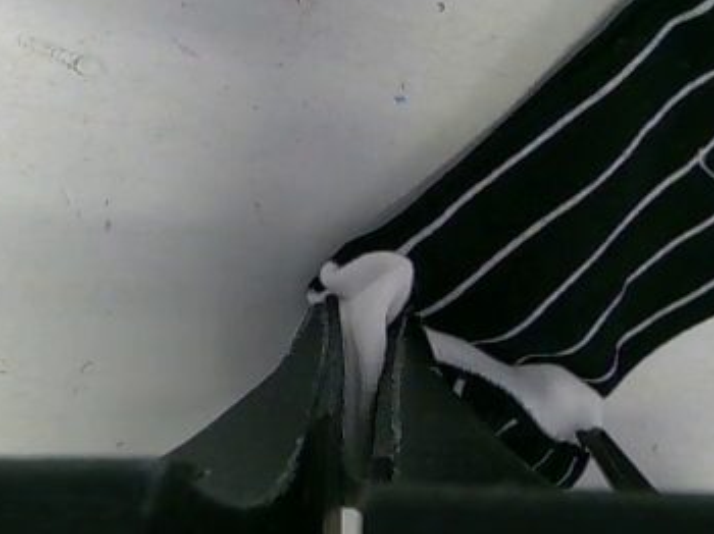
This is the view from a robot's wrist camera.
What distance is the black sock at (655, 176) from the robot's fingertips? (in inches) ~2.6 inches
